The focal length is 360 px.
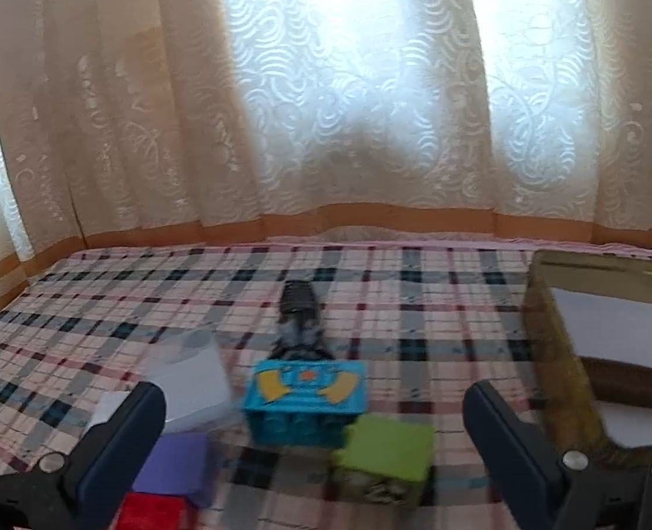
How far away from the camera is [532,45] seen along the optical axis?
10.90 inches

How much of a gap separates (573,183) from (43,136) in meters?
0.72

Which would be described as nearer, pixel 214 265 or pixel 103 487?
pixel 103 487

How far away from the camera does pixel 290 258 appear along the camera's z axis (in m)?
0.39

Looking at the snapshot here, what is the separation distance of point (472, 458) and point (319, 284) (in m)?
0.21

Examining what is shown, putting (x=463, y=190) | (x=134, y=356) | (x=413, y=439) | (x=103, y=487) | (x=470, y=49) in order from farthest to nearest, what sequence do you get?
(x=463, y=190)
(x=470, y=49)
(x=134, y=356)
(x=413, y=439)
(x=103, y=487)

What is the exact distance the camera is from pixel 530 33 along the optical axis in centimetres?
27.0

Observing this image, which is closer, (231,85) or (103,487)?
(103,487)

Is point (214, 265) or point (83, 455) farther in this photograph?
point (214, 265)

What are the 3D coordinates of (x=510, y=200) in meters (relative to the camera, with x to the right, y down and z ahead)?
(0.217, -0.078, 0.378)

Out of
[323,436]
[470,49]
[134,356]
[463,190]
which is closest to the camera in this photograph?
[323,436]

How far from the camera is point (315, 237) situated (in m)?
0.43

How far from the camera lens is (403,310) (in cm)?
29.1

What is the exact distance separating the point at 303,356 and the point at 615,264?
27.9 cm

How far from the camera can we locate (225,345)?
26.2 cm

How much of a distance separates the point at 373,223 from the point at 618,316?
0.29 metres

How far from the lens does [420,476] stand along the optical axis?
12.6 centimetres

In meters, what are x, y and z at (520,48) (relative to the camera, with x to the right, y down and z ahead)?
(0.204, -0.228, 0.284)

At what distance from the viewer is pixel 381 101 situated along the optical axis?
36.3 cm

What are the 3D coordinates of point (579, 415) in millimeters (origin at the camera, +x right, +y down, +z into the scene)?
(122, 69, 129)

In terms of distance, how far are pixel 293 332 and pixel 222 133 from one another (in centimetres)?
26.8

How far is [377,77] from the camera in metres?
0.35

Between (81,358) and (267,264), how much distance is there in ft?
0.71
